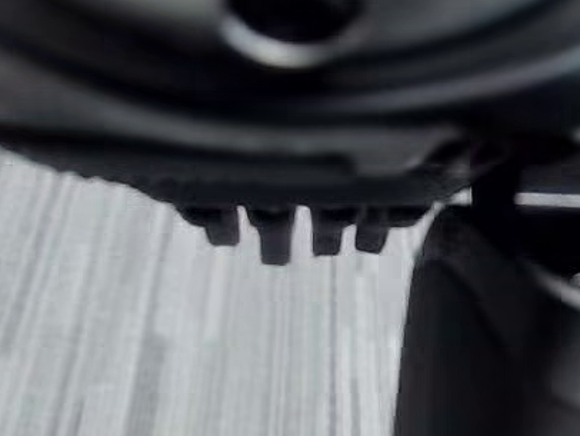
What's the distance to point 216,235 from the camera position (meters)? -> About 0.132 meters.
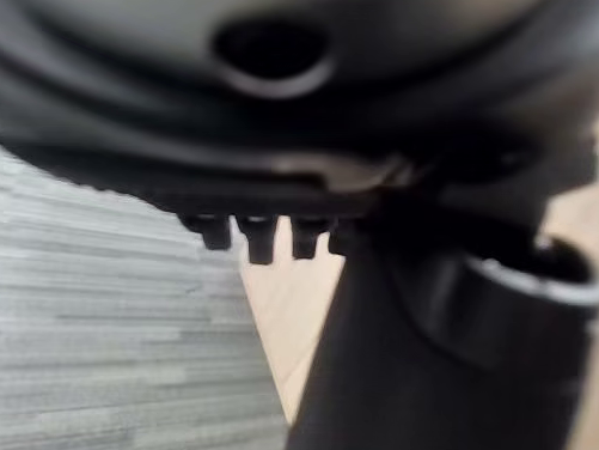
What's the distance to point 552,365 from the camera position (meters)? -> About 0.055 meters.
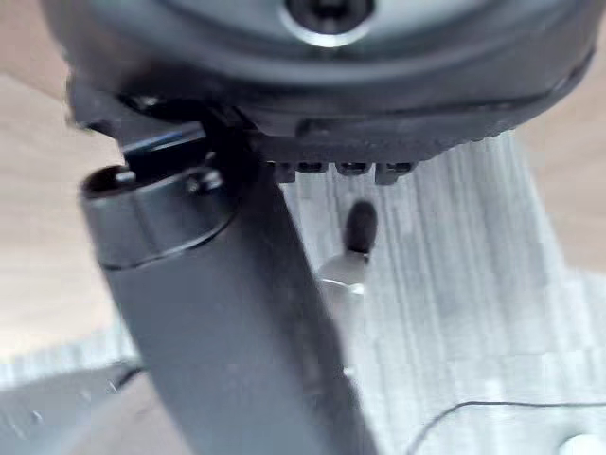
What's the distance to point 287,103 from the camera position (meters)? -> About 0.051 meters.
